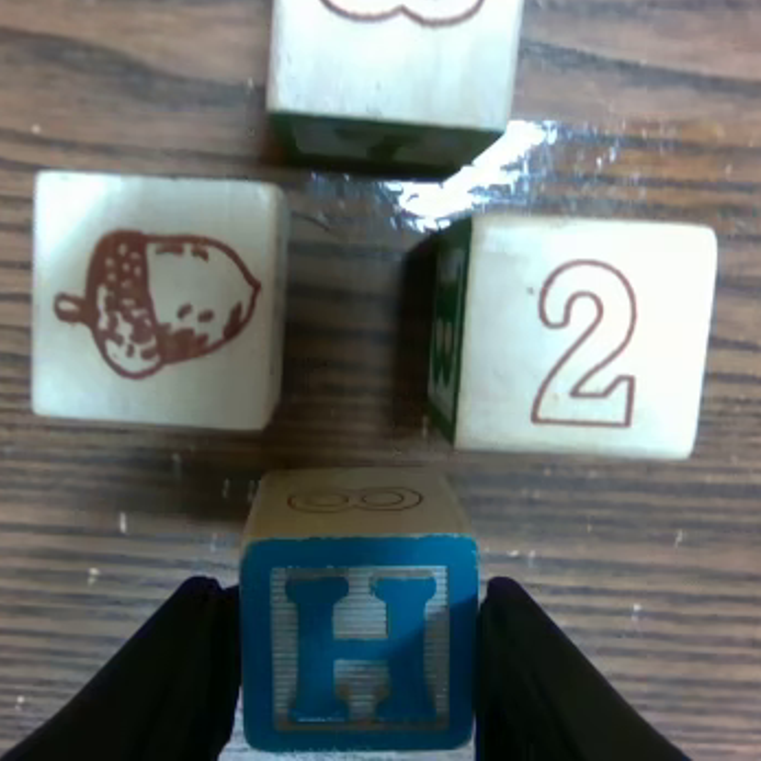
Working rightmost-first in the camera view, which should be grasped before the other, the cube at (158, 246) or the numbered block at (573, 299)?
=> the numbered block
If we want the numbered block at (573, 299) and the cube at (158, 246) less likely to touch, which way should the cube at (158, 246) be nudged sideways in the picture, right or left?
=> left
